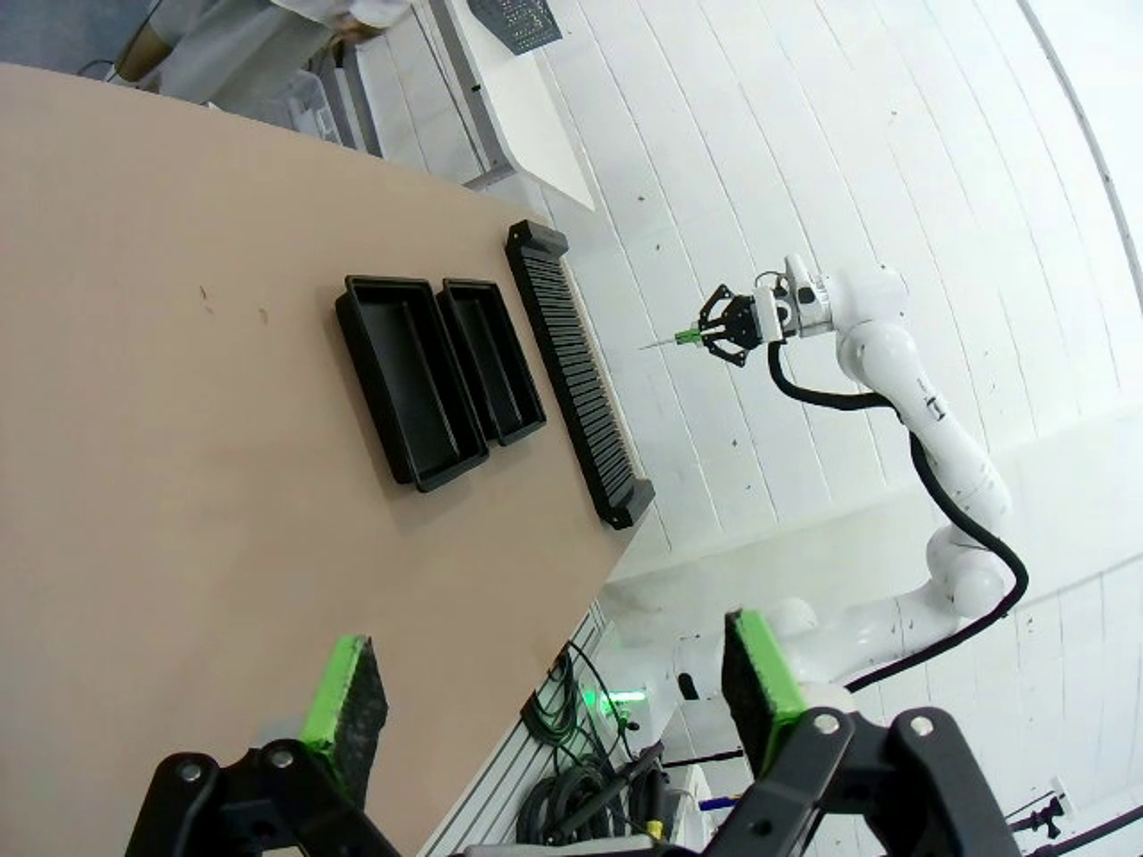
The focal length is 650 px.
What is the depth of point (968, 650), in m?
1.922
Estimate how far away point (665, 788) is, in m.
1.148
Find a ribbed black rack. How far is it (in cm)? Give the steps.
Position in the image: (620, 495)
Edge pixels: (526, 221), (633, 523)
Span in the image = √((633 − 526)² + (523 − 221)²) = 320 px
Real span ≈ 47.1 cm
Depth = focal length × real span ÷ span in the image = 650 × 47.1 ÷ 320 = 95.7 cm
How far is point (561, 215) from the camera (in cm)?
208.2
